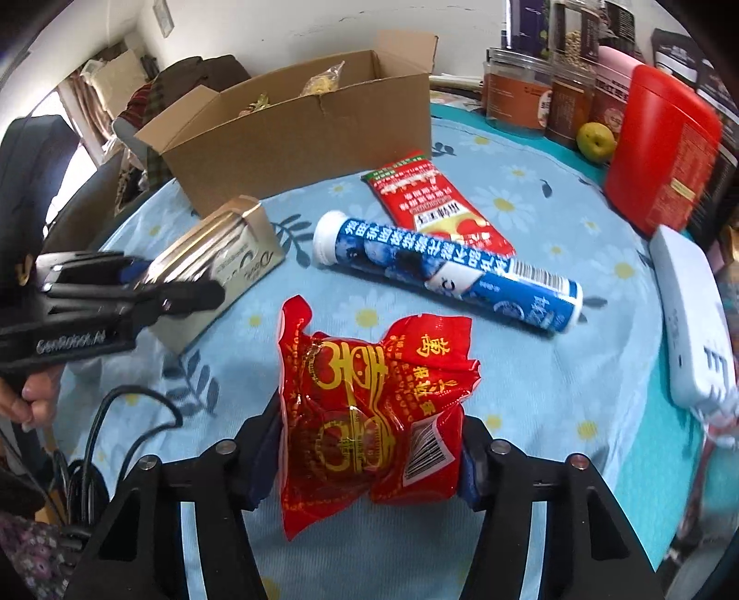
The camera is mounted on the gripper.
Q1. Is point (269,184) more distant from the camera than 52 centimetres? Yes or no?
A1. no

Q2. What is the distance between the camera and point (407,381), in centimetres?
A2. It's about 10.2 centimetres away.

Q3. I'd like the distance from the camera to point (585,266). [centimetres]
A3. About 14.6 centimetres from the camera.

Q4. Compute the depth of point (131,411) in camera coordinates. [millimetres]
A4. It's 139 millimetres away.

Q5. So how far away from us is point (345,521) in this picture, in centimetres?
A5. That's 9.9 centimetres.

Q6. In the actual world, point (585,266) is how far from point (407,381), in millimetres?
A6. 150 millimetres

